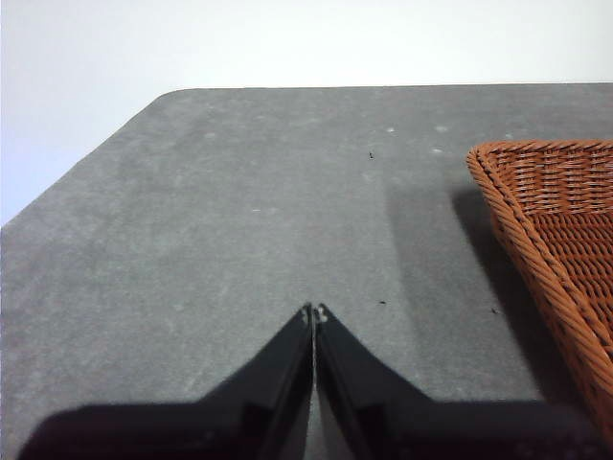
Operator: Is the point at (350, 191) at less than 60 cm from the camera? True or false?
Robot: True.
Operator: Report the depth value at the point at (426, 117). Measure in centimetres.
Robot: Around 58.9 cm.
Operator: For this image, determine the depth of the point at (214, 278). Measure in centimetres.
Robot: Around 32.2 cm.
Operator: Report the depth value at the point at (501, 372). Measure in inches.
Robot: Around 9.7 in.
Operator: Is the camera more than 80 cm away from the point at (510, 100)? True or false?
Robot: False.
